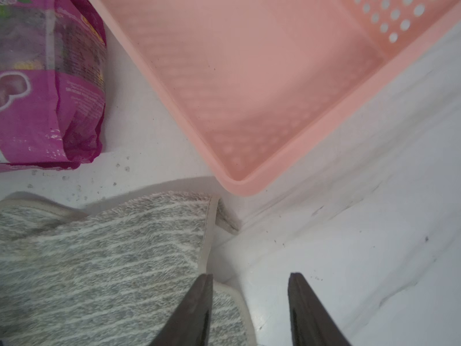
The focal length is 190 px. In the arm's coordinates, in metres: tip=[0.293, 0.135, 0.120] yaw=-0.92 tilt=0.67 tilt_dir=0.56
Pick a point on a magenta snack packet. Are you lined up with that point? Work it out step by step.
Magenta snack packet: pixel (44, 49)
Where the gripper would land if lowered straight down: (246, 249)
Gap right in the image ≈ -0.171 m
Gap up in the image ≈ 0.153 m
Image right, in the arm's axes = (cos(yaw), sin(yaw)) = (cos(-0.92), sin(-0.92)) = (0.606, -0.796)
Image up, in the arm's axes = (-sin(yaw), cos(yaw)) = (0.796, 0.606)
Move = gap right × image right + gap up × image up = -0.171 × (0.606, -0.796) + 0.153 × (0.796, 0.606) = (0.018, 0.229) m
Target = tip + move = (0.293, 0.135) + (0.018, 0.229) = (0.311, 0.364) m
Distance to move = √(0.018² + 0.229²) = 0.230 m
Lined up (within 0.02 m)? 0.230 ≥ 0.02, so no
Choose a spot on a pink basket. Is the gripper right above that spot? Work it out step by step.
Pink basket: pixel (259, 72)
Where the gripper would land if lowered straight down: (246, 249)
Gap right in the image ≈ 0.011 m
Gap up in the image ≈ 0.181 m
Image right, in the arm's axes = (cos(yaw), sin(yaw)) = (cos(-0.92), sin(-0.92)) = (0.606, -0.796)
Image up, in the arm's axes = (-sin(yaw), cos(yaw)) = (0.796, 0.606)
Move = gap right × image right + gap up × image up = 0.011 × (0.606, -0.796) + 0.181 × (0.796, 0.606) = (0.151, 0.101) m
Target = tip + move = (0.293, 0.135) + (0.151, 0.101) = (0.444, 0.236) m
Distance to move = √(0.151² + 0.101²) = 0.182 m
Lined up (within 0.02 m)? 0.182 ≥ 0.02, so no
